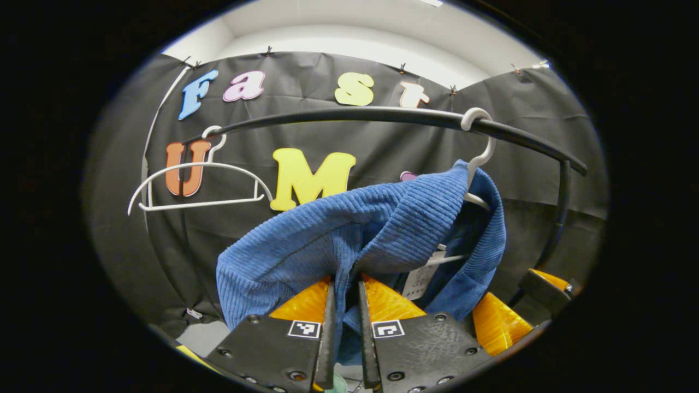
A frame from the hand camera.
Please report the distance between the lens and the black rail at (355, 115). 14.4 cm
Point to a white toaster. I don't see the white toaster anywhere in the frame.
